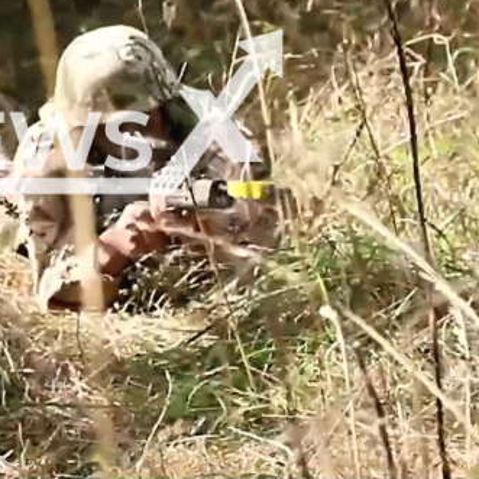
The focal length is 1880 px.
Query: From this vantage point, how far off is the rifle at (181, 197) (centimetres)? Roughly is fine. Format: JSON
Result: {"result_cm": 417}
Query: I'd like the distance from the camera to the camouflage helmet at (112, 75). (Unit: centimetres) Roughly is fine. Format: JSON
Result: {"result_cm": 431}
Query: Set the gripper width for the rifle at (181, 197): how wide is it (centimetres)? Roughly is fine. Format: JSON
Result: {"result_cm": 6}
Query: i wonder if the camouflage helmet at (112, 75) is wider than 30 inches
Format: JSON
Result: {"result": false}
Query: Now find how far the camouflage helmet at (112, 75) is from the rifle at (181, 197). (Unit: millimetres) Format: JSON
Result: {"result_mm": 343}
